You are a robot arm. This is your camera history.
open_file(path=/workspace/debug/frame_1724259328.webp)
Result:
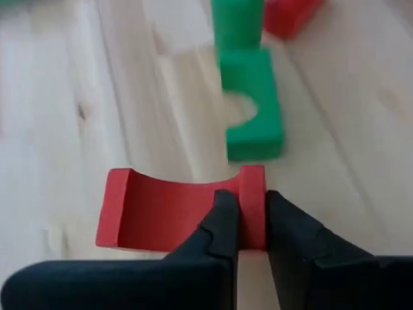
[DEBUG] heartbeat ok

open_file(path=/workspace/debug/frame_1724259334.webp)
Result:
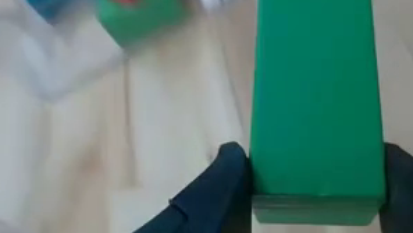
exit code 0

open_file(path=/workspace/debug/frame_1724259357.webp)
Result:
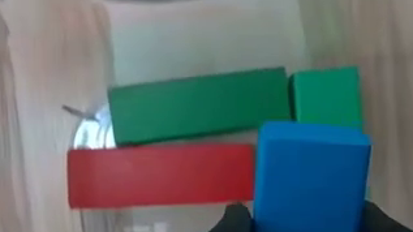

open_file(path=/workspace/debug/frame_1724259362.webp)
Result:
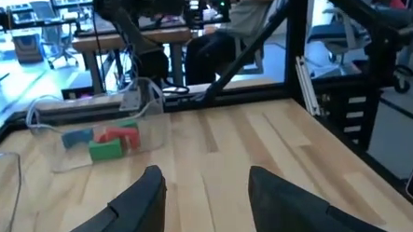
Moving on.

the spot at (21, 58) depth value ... 440.6 cm
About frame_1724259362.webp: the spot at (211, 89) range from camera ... 76.5 cm
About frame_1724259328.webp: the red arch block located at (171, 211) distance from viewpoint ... 11.8 cm
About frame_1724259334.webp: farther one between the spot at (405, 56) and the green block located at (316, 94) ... The spot at (405, 56)
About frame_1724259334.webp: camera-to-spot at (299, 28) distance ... 11.1 cm
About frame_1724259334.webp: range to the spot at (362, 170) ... 9.5 cm
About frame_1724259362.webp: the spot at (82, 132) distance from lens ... 62.5 cm
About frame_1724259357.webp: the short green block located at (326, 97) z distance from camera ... 17.9 cm
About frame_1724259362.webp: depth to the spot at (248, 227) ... 40.2 cm
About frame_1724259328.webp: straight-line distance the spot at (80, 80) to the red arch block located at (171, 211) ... 13.3 cm
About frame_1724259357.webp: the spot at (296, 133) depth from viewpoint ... 9.1 cm
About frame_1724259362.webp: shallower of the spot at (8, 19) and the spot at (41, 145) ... The spot at (41, 145)
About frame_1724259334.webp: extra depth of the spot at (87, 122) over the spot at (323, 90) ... 24.8 cm
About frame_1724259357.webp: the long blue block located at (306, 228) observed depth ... 9.0 cm
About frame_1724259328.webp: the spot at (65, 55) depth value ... 21.0 cm
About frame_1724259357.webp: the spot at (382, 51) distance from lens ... 20.0 cm
